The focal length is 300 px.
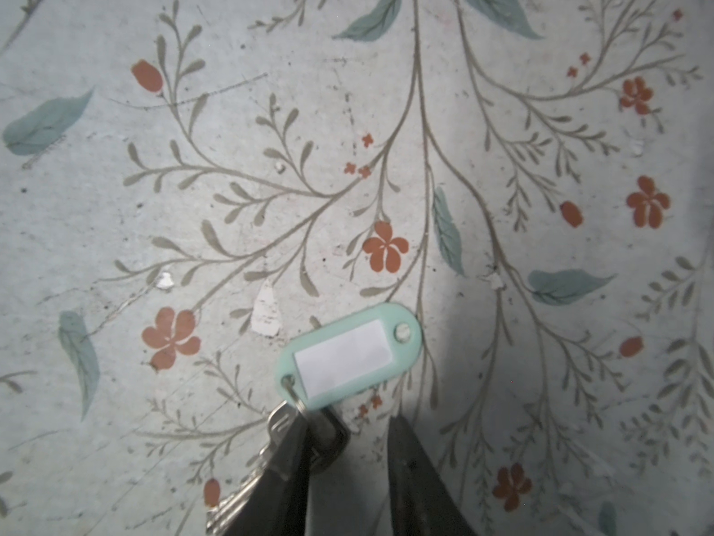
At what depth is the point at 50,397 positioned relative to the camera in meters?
0.093

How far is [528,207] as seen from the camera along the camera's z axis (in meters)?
0.106

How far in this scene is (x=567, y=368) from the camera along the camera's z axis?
0.108 m

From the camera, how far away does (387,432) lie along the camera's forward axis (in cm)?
10.3

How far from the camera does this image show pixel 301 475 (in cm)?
7.7

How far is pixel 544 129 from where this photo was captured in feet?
0.348

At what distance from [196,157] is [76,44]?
0.049 m

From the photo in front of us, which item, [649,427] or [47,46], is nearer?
[47,46]

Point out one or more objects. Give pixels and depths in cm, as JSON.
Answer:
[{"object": "key", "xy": [277, 425], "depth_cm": 9.9}]

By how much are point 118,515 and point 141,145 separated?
0.110 m

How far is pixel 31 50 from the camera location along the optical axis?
0.297 feet

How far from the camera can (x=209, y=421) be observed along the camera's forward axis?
98mm

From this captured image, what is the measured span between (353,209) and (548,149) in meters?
0.072

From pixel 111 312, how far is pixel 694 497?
20.9cm

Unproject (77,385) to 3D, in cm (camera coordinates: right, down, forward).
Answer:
(-8.8, 3.4, 9.4)

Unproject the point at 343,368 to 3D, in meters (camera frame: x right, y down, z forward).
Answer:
(-0.005, 0.031, 0.101)
